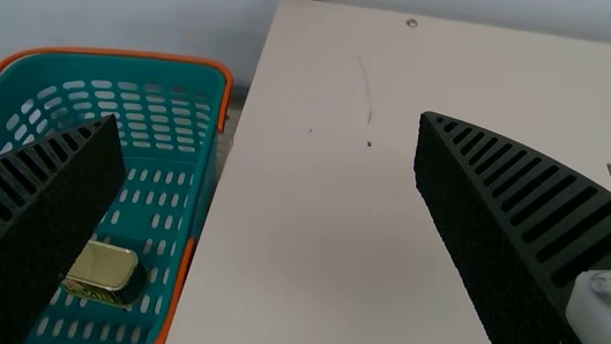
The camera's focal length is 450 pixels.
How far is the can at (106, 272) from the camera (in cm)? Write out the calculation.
Actual size: about 6.8 cm
Opposite edges: (98, 302), (115, 245)
Size in the image = sqrt((115 - 98)^2 + (302 - 245)^2) = 59 px
Distance = focal length * actual size / size in the image = 450 * 6.8 / 59 = 51.9 cm
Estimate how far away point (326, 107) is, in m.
0.460
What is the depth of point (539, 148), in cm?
44.2
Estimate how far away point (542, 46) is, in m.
0.548
